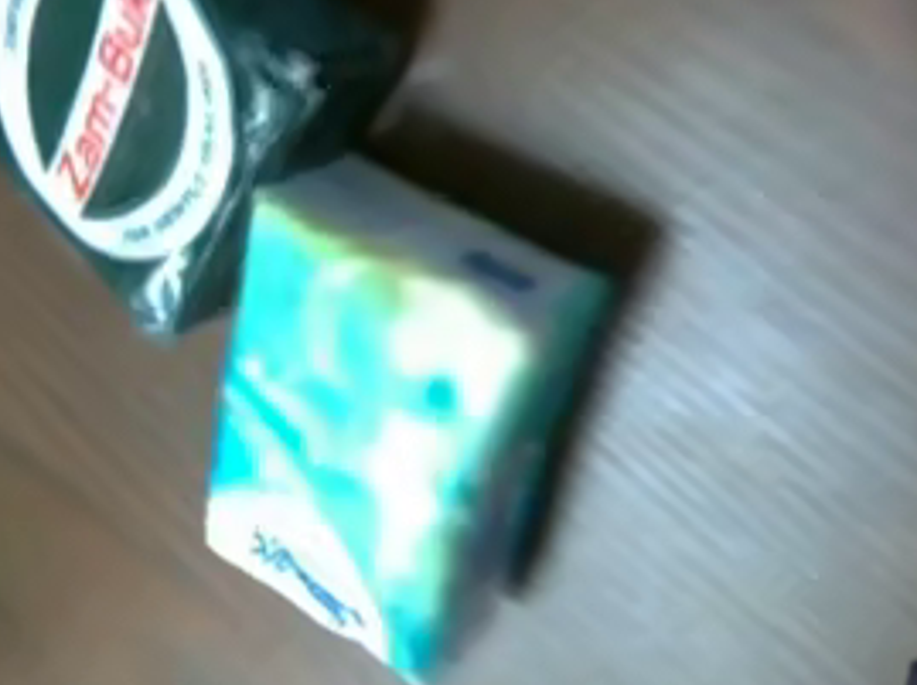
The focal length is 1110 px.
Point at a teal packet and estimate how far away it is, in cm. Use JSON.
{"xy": [414, 342], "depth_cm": 15.8}
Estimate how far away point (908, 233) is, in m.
0.147
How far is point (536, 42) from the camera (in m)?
0.164
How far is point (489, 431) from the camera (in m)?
0.159
